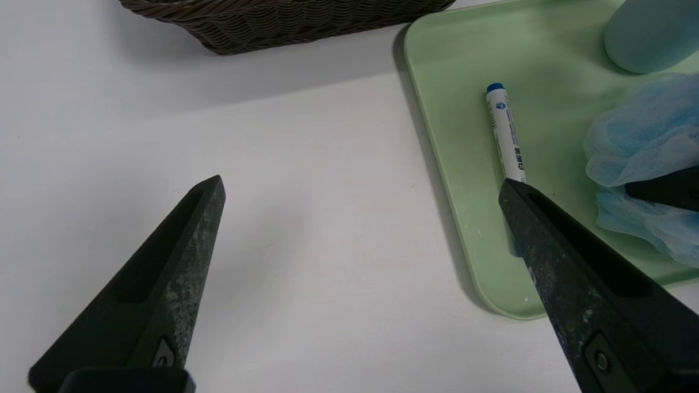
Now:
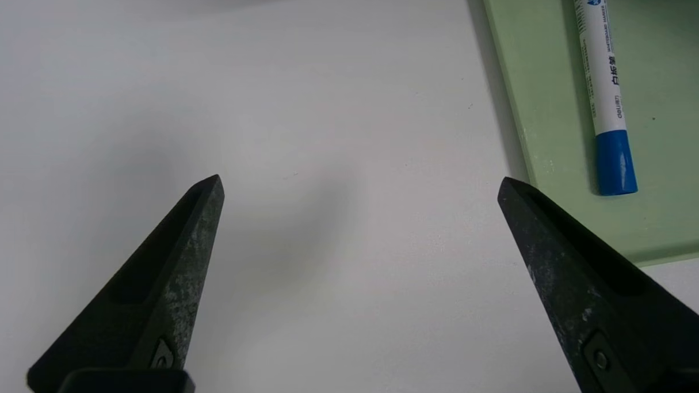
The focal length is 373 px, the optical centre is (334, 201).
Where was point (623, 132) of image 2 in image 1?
hidden
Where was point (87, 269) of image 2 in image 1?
hidden
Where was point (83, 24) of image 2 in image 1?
[87, 117]
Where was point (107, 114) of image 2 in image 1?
[106, 195]
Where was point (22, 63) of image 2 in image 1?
[30, 150]
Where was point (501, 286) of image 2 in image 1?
[444, 335]
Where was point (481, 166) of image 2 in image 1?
[424, 234]
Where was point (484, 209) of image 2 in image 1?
[427, 270]
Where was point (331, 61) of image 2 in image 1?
[299, 150]
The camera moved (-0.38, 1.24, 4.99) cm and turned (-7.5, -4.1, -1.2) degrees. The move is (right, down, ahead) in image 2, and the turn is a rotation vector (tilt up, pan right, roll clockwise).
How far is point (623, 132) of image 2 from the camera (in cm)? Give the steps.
Match in image 1: hidden, so can't triangulate
Estimated depth ~ 21.8 cm
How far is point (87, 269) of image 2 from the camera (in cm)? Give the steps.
Match in image 1: hidden, so can't triangulate
Estimated depth ~ 25.0 cm
